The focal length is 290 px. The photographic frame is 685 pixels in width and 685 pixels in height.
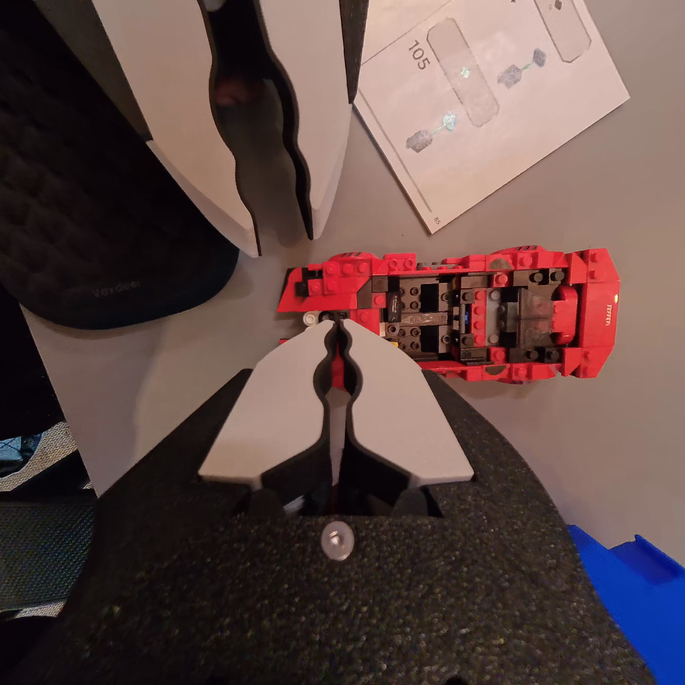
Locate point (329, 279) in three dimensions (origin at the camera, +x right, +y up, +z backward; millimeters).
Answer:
(-7, 32, -145)

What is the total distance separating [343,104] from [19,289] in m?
0.18

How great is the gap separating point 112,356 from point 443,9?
261mm

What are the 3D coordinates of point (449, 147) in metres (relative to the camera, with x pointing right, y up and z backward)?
(0.059, 0.107, -0.158)

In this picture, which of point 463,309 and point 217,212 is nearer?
point 217,212

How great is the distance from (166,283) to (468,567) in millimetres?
165

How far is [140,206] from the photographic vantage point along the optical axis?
0.14 metres

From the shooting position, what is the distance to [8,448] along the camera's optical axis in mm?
384

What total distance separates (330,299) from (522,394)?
13.6 centimetres

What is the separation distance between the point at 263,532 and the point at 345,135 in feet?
0.45

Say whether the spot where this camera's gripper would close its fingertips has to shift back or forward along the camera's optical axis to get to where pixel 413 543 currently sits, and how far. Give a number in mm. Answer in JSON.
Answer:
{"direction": "back", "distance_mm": 95}

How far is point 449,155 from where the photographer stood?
0.520 ft

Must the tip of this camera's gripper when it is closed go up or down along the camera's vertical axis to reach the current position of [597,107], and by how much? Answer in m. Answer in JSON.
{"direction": "up", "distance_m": 0.120}

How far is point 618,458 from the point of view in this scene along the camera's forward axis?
190mm

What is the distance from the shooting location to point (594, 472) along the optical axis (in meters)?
0.19

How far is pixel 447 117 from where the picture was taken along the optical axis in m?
0.16

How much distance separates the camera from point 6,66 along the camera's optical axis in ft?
0.43

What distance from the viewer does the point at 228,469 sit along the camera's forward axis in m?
0.07

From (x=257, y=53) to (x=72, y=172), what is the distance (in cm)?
10.8

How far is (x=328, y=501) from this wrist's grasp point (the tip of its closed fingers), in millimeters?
121

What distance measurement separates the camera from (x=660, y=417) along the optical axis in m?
0.19

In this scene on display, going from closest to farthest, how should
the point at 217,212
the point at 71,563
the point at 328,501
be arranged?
the point at 217,212
the point at 328,501
the point at 71,563

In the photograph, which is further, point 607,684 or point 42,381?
point 42,381

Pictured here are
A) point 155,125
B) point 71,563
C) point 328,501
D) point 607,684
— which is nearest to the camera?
point 607,684

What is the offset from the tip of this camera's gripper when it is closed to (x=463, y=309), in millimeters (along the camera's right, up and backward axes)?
(66, 9, -10)

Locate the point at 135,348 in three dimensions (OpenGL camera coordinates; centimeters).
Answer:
(-12.2, -0.3, -16.9)

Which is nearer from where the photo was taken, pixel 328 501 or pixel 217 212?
pixel 217 212
